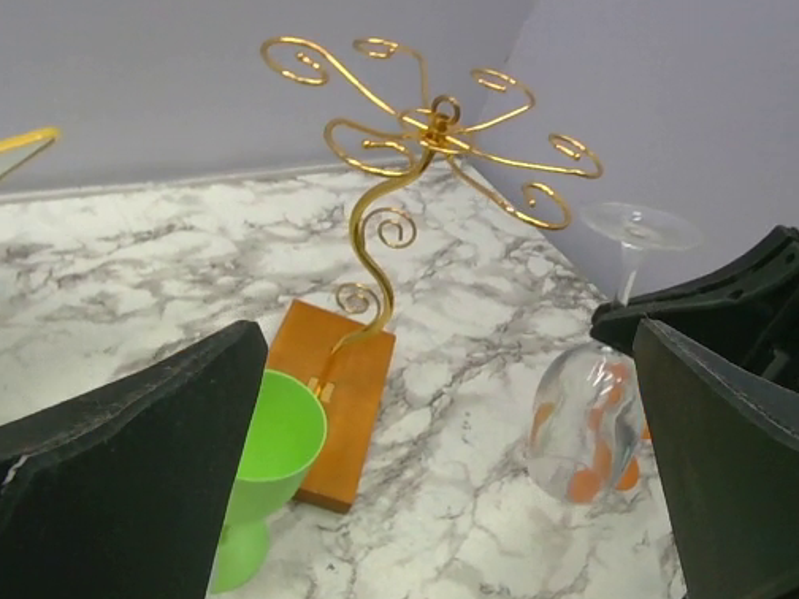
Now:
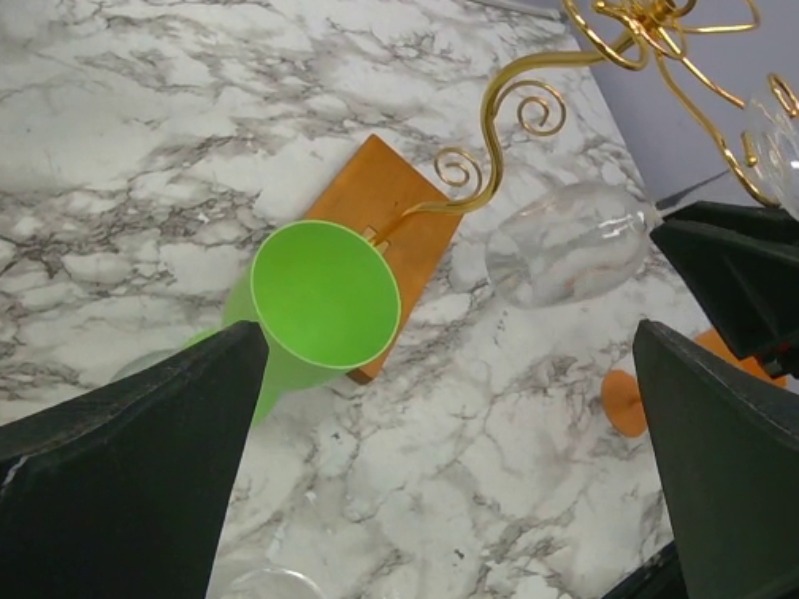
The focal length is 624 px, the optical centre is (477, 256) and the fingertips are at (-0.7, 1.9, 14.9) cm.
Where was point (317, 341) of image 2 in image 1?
[273, 461]
